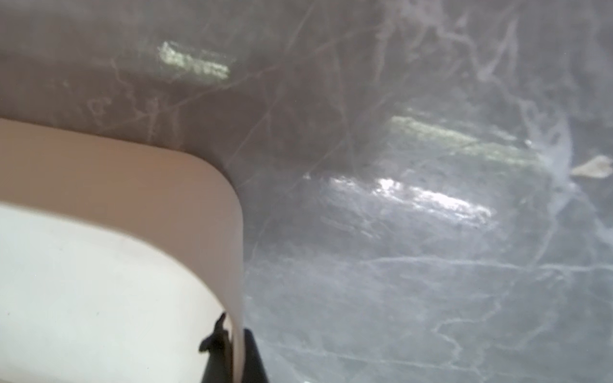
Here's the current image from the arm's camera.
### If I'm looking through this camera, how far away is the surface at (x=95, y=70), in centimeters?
7.3 cm

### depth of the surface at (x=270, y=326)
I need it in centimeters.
12.9 cm

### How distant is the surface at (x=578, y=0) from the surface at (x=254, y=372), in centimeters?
10.0 cm

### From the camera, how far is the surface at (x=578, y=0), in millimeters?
74 mm

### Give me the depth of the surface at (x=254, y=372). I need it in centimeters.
8.1 cm

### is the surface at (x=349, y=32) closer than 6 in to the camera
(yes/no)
yes

